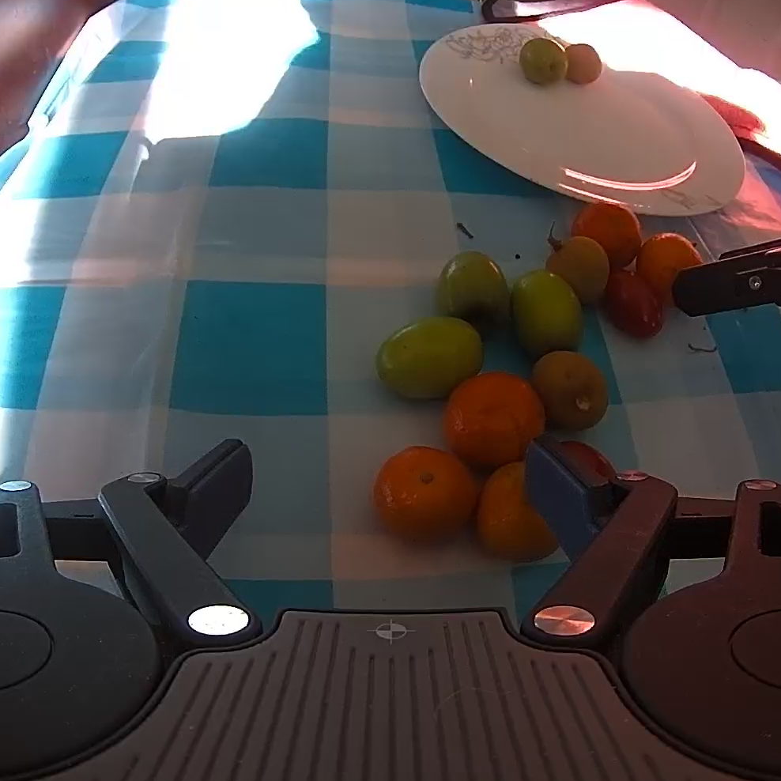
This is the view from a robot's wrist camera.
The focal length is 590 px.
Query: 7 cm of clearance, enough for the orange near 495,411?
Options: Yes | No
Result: Yes
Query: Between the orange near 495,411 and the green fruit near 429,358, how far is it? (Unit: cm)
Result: 2.9 cm
